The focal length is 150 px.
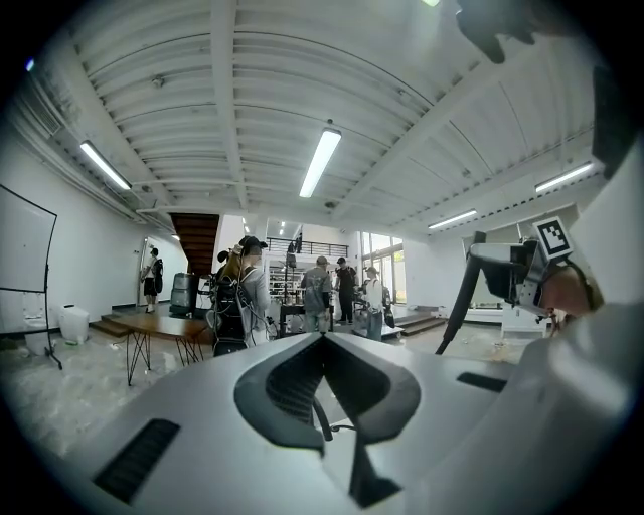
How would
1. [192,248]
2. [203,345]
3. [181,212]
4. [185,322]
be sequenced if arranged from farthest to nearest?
1. [192,248]
2. [181,212]
3. [203,345]
4. [185,322]

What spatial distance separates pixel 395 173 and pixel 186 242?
512.6 centimetres

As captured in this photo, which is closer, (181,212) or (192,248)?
(181,212)

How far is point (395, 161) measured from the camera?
62.43 inches

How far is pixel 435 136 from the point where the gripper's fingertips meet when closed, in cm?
233.1

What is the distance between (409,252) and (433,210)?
2798 millimetres

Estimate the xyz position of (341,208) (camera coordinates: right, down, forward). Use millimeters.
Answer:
(431, -1041, 3049)

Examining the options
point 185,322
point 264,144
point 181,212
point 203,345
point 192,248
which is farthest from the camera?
point 192,248

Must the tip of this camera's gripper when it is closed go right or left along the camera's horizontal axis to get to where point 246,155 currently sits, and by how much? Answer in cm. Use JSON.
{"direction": "left", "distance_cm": 104.4}

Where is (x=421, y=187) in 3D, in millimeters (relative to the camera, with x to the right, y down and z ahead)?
(1790, -1275, 2285)

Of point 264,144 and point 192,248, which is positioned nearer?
point 264,144

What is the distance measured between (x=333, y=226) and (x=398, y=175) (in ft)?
6.104

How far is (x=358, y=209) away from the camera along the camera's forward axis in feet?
10.891

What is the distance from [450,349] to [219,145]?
4938 millimetres

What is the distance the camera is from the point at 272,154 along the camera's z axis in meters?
1.783

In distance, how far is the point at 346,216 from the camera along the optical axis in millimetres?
3699

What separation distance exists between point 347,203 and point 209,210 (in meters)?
2.858

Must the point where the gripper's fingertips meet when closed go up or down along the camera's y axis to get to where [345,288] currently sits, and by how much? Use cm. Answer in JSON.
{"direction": "down", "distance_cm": 69.3}

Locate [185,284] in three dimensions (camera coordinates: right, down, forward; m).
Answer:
(-3.449, 0.649, 3.111)

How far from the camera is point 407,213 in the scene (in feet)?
10.880

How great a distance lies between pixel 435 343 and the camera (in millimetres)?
2465

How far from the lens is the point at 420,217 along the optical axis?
3.304 meters

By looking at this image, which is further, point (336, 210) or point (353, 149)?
point (336, 210)

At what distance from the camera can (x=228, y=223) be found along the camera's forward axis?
316.2cm

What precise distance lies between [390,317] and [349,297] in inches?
49.21

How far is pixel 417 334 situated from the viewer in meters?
3.162

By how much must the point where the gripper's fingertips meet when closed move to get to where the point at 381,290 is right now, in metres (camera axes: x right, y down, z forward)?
(1.130, 0.534, 2.584)
